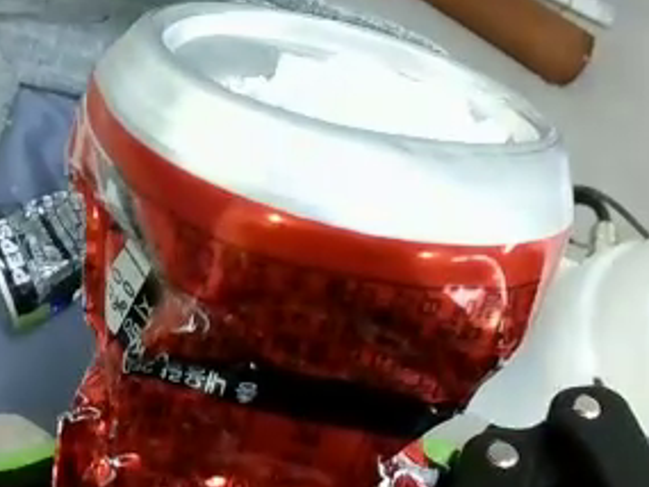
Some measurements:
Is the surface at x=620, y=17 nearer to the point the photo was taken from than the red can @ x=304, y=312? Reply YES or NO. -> NO
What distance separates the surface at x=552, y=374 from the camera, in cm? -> Depth: 46 cm.
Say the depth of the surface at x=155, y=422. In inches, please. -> The surface at x=155, y=422 sits about 4 in away.
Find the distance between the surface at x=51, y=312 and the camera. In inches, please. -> The surface at x=51, y=312 sits about 13 in away.
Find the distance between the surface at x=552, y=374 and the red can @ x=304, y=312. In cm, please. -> 40 cm or so.
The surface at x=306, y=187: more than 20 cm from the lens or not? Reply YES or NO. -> NO
